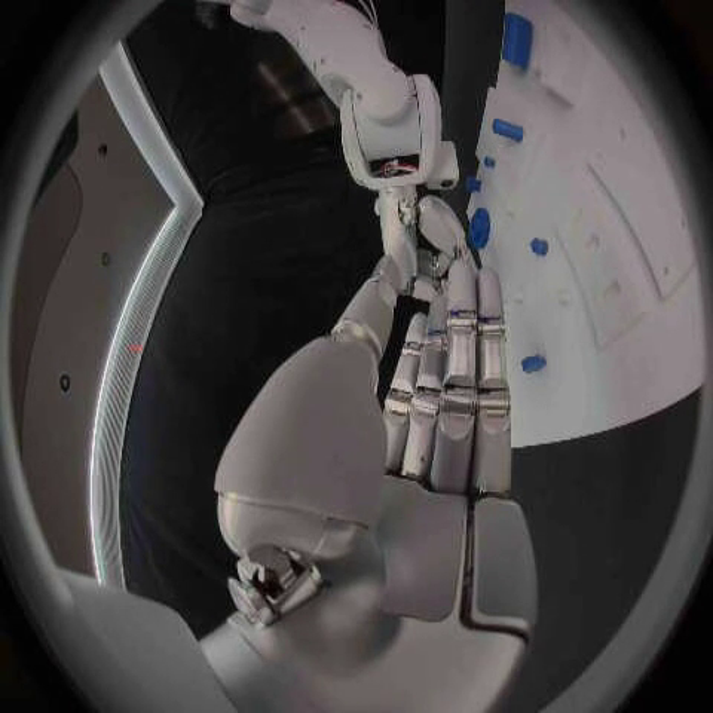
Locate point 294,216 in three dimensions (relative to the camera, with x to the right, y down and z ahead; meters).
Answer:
(-0.355, -0.601, 0.950)

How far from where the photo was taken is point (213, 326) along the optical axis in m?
0.801

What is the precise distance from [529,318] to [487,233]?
14.6cm

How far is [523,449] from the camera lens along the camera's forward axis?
0.203 m

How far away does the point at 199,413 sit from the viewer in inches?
26.69

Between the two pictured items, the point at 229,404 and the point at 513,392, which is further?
the point at 229,404

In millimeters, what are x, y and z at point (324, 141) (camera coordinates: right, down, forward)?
(-229, -1076, 984)

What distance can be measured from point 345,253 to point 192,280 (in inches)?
36.87

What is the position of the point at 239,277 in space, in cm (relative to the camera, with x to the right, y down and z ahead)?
(-60.1, -31.6, 86.9)

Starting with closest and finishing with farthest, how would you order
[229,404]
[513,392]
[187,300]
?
1. [513,392]
2. [229,404]
3. [187,300]

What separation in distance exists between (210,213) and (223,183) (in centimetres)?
20.2

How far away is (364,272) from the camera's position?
0.783m

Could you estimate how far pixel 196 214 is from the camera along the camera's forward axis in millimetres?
1059

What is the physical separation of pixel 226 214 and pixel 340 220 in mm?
864

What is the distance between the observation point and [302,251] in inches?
33.96

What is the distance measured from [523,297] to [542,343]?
5.8cm

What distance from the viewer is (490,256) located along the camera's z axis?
0.281 m

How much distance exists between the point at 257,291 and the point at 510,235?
0.913 meters

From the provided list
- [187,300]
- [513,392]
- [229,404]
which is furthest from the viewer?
[187,300]

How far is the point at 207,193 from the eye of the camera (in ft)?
3.552

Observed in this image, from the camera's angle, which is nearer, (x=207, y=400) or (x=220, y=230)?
(x=207, y=400)

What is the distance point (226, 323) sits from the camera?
2.611 ft
